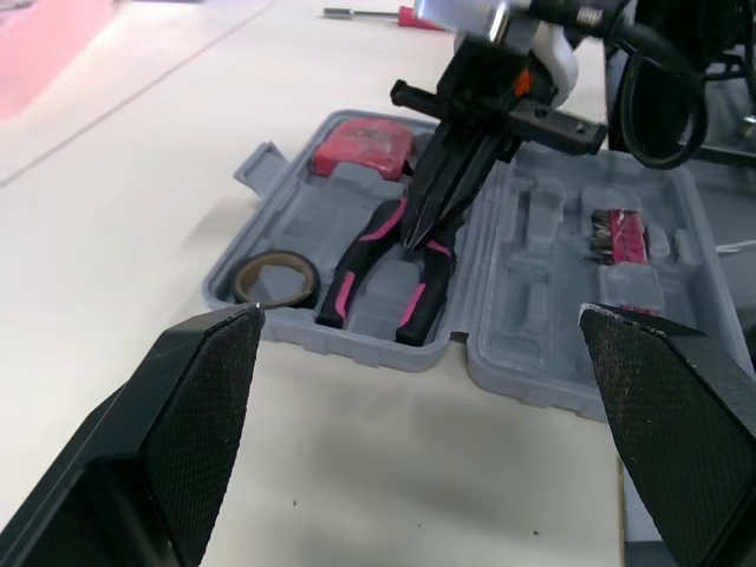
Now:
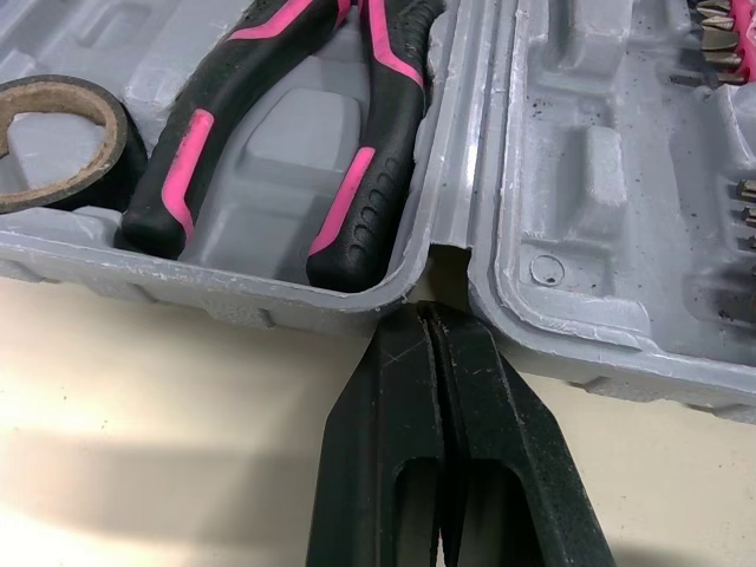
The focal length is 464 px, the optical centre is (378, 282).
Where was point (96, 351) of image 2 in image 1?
[171, 303]
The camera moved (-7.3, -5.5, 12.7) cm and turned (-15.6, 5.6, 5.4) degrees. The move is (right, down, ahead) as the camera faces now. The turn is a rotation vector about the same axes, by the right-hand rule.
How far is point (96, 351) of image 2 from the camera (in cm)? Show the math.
Same point in image 1: (171, 303)
Lens distortion: small
Without the rotation = (171, 303) rotated by (15.6, -5.6, -5.4) degrees = (106, 196)
Parallax in y = 196 − 351 = -155 px
Pixels from centre = 196 − 282 = -86 px
Depth = (focal length × move down − pixels from centre × move ahead) ÷ parallax = (464 × (-5.5) − (-86) × 12.7) ÷ (-155) = (-2552 − (-1092.2)) ÷ (-155) = -1459.8 ÷ (-155) = 9.4 cm
